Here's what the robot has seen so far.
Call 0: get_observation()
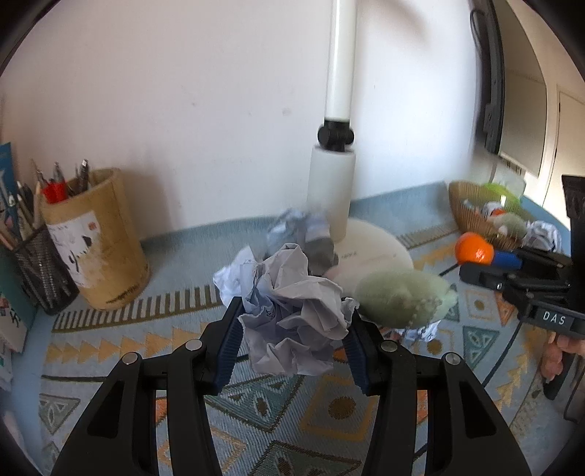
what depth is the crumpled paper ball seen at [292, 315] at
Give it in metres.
0.092 metres.
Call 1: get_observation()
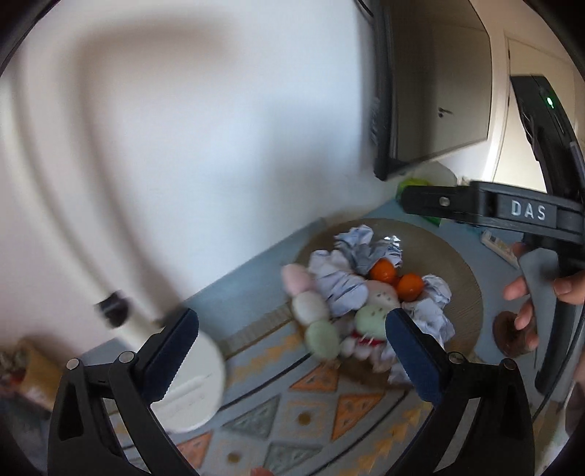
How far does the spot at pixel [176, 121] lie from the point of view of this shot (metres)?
0.173 metres.
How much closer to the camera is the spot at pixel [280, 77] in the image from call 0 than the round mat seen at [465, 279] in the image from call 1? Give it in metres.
0.062 metres.
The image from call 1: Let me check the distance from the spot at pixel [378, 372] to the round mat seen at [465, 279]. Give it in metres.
0.201 metres.
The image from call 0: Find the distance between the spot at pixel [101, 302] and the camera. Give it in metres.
0.159 metres.
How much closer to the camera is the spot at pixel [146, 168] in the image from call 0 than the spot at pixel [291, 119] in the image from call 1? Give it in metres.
0.036 metres.
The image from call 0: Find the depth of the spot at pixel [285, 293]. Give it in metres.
0.091 metres.
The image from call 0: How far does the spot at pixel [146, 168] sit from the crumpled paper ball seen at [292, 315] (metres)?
0.227 metres.
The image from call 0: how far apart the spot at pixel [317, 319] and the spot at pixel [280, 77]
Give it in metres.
0.249 metres.
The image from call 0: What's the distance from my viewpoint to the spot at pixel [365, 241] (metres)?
0.252 metres.
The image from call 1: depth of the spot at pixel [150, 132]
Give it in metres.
0.164 metres.
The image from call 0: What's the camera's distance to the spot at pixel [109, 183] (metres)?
0.136 metres.
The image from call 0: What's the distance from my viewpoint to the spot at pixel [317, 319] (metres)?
0.088 metres.
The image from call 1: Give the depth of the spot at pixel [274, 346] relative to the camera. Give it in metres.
0.258 metres.
